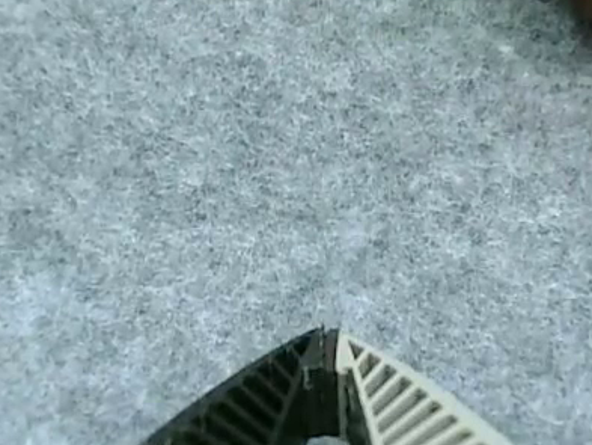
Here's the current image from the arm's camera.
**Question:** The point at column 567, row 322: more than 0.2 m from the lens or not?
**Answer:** Nope.

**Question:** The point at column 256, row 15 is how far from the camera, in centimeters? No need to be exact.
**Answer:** Approx. 14 cm.

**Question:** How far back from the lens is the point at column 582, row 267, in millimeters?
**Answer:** Approx. 136 mm.

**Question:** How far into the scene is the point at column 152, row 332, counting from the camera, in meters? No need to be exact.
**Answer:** Approx. 0.14 m.

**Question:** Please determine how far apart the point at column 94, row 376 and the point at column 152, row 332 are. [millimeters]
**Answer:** Approx. 15 mm.

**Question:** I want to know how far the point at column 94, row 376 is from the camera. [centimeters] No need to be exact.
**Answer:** Approx. 14 cm.

